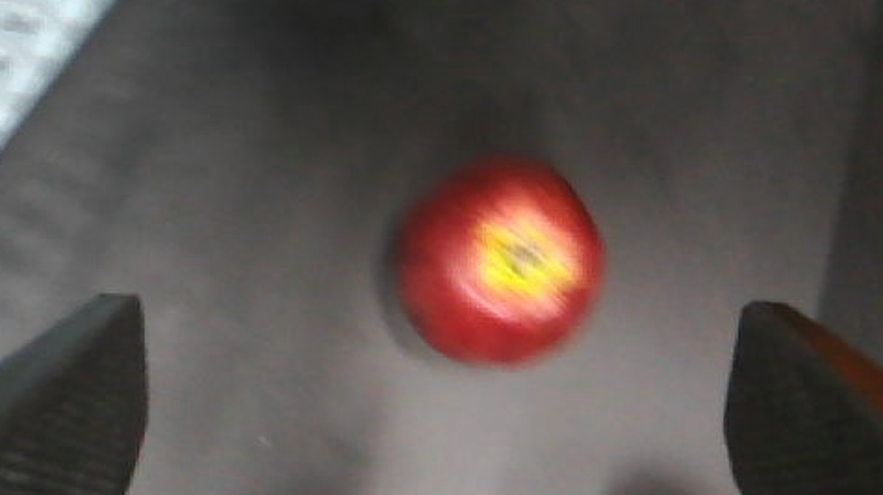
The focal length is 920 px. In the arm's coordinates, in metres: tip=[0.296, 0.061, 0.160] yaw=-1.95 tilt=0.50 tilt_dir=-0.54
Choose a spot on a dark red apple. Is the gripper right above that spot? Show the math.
Dark red apple: pixel (498, 249)
Where the gripper would land: (380, 282)
Error right in the picture ≈ 0.036 m
Error up in the picture ≈ 0.014 m
Picture right, in the arm's axes = (cos(yaw), sin(yaw)) = (cos(-1.95), sin(-1.95)) = (-0.370, -0.929)
Picture up, in the arm's axes = (-sin(yaw), cos(yaw)) = (0.929, -0.370)
Move = error right · picture right + error up · picture up = 0.036 · (-0.370, -0.929) + 0.014 · (0.929, -0.370) = (0.000, -0.039) m
Goal = tip + move = (0.296, 0.061) + (0.000, -0.039) = (0.296, 0.022) m
Distance to move = √(0.000² + (-0.039)²) = 0.039 m
Lined up (within 0.02 m)? 0.039 ≥ 0.02, so no
